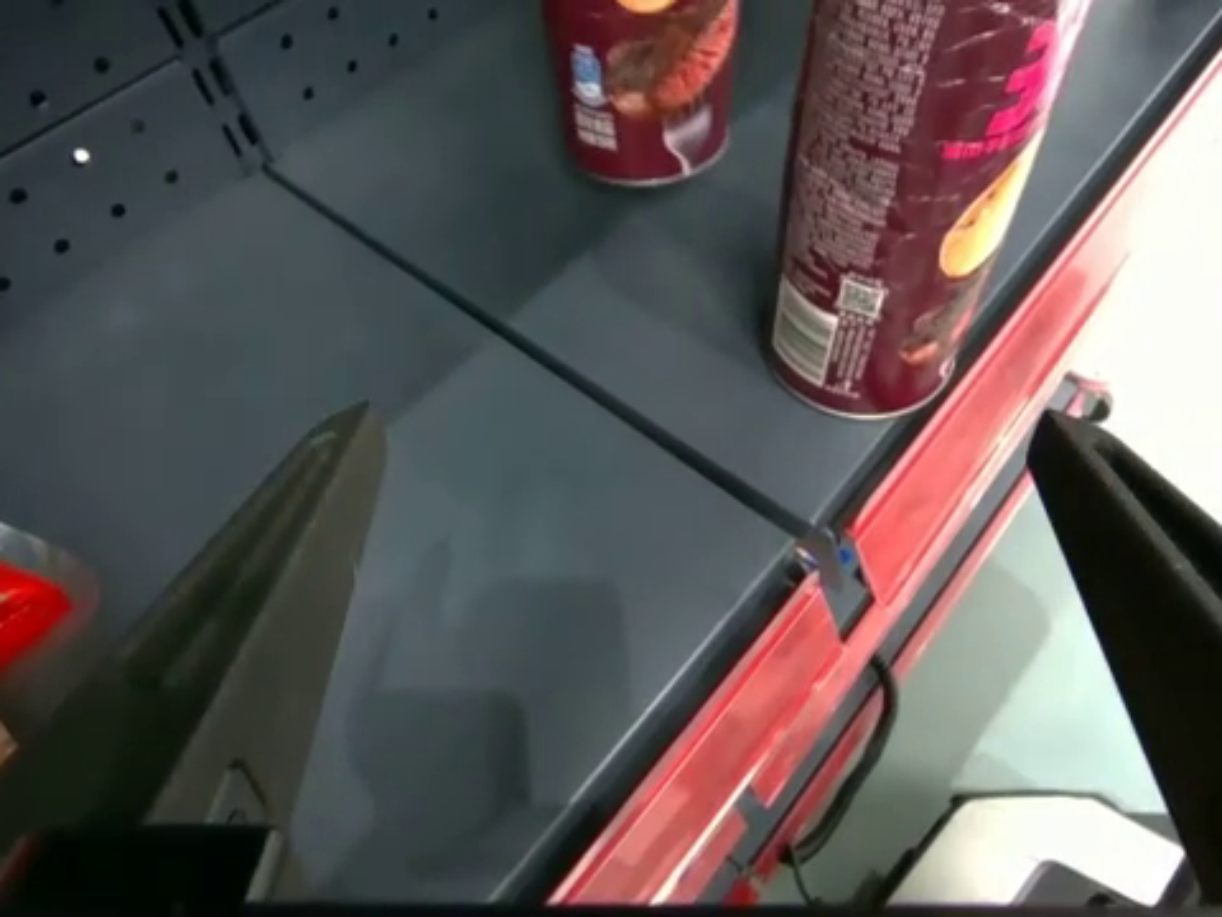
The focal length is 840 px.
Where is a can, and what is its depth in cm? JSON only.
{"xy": [642, 54], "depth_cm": 29.2}
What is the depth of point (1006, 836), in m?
0.87
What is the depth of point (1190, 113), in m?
0.37
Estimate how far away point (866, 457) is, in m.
0.28
